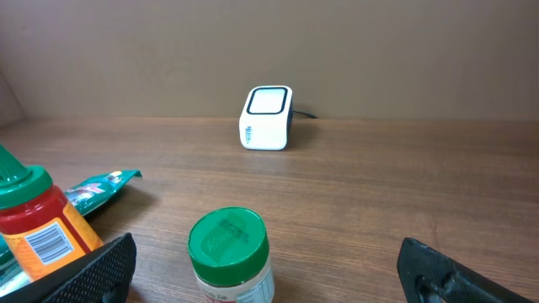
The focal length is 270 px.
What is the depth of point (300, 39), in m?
0.555
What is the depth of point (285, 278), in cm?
27.9
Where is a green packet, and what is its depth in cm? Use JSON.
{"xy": [88, 194], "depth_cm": 36.9}
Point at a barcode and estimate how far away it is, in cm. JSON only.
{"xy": [49, 243], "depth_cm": 25.1}
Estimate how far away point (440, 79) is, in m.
0.524
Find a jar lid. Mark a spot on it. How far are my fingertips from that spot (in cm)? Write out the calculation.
Where the fingertips would meet: at (266, 250), depth ≈ 9.5 cm
Jar lid: at (227, 243), depth ≈ 21.5 cm
Forward = object depth - fingertip depth = 21.5 - 9.5 = 12.0 cm
Right of the fingertips ≈ -3.1 cm
Down from the fingertips ≈ 3.9 cm
Total distance = √(forward² + right² + down²) = √(12.0² + (-3.1)² + 3.9²) = 13.0 cm
